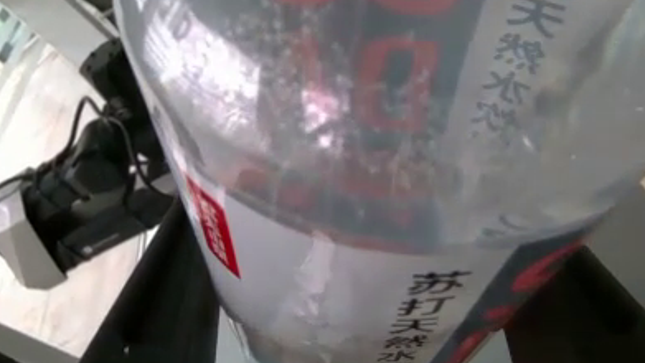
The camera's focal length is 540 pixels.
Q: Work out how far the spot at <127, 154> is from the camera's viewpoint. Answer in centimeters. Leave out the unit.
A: 54.7
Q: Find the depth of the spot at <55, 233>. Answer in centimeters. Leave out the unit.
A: 61.2
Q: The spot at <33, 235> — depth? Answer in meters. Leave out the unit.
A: 0.600
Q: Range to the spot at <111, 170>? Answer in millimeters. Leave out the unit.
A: 552
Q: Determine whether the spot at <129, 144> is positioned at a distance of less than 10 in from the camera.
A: No
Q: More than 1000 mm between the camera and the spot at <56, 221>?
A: No
